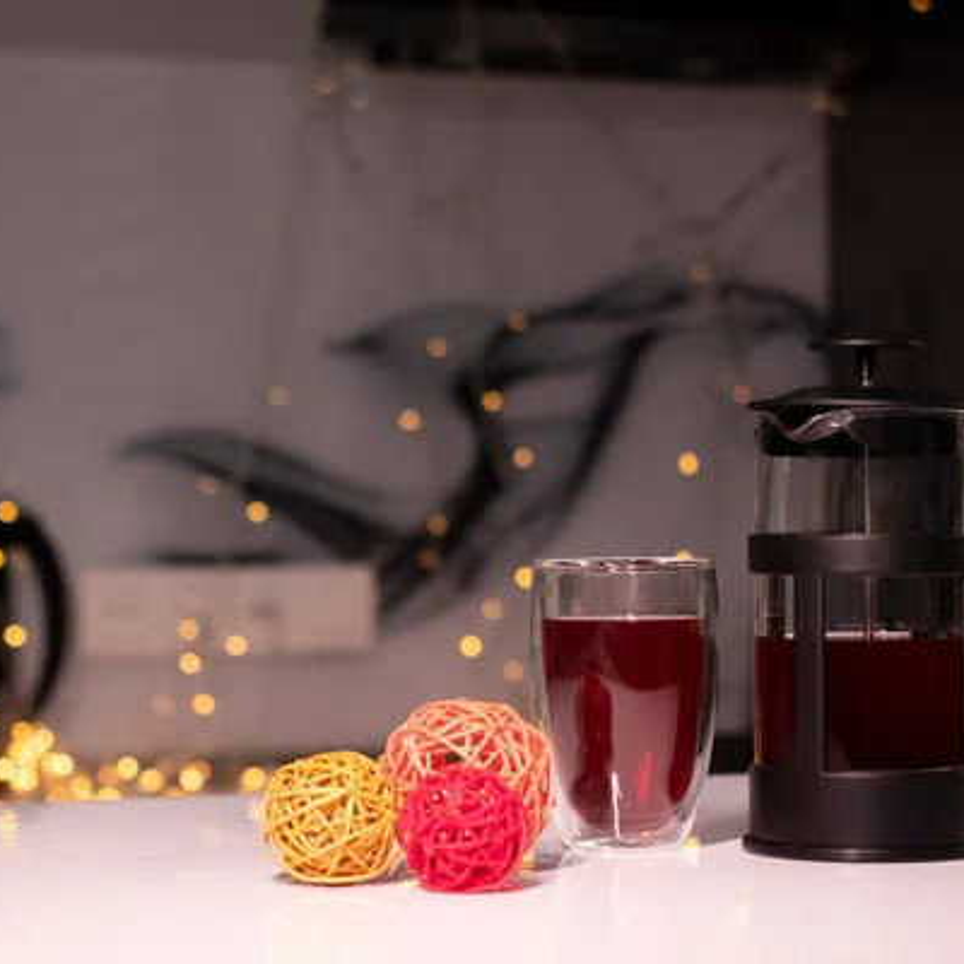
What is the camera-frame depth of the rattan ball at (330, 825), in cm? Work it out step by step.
Edge pixels: (260, 819), (397, 819)
True size across the view ≈ 6.5 cm
Apparent size = 397 − 260 = 137 px
Focal length ≈ 1930 px
Depth = focal length × true size / apparent size = 1930 × 6.5 / 137 = 91.6 cm
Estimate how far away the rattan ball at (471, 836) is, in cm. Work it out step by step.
Edge pixels: (396, 829), (529, 829)
True size across the view ≈ 6.2 cm
Apparent size = 529 − 396 = 133 px
Depth = focal length × true size / apparent size = 1930 × 6.2 / 133 = 90.0 cm
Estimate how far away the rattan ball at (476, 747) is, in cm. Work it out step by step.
Edge pixels: (389, 736), (554, 804)
True size across the view ≈ 8.7 cm
Apparent size = √((554 − 389)² + (804 − 736)²) = 178 px
Depth = focal length × true size / apparent size = 1930 × 8.7 / 178 = 94.3 cm
